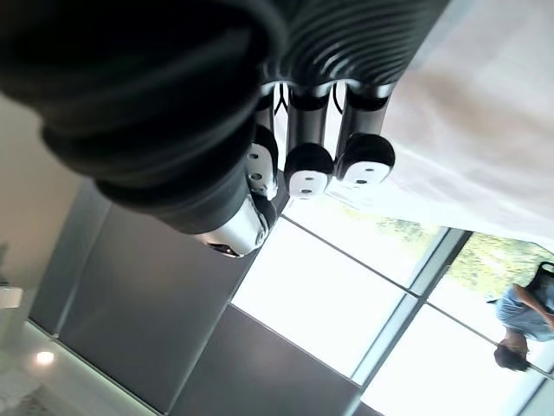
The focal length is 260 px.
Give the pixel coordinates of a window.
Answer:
[338,295]

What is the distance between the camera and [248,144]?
0.075 m

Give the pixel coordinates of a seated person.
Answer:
(519, 329)

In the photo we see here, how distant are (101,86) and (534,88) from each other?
0.942 ft

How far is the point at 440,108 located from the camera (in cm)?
26.2

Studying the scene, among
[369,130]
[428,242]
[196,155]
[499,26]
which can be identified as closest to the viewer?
[196,155]

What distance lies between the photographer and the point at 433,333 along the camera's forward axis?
2.017 m

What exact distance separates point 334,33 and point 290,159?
5.9cm

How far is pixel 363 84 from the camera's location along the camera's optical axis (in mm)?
87

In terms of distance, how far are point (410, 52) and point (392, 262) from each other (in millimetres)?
2227

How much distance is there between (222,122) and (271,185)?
70 millimetres

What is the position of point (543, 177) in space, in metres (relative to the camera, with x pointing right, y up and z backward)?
(0.286, 0.042, -0.268)

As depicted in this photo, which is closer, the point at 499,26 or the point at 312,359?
the point at 499,26

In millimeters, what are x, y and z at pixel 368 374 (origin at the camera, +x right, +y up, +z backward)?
(801, -1277, -2115)

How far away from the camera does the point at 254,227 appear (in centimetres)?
12.1

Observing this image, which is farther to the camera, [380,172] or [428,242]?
[428,242]

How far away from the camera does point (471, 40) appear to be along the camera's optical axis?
18.9 centimetres

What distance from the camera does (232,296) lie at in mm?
2143

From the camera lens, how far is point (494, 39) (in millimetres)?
180
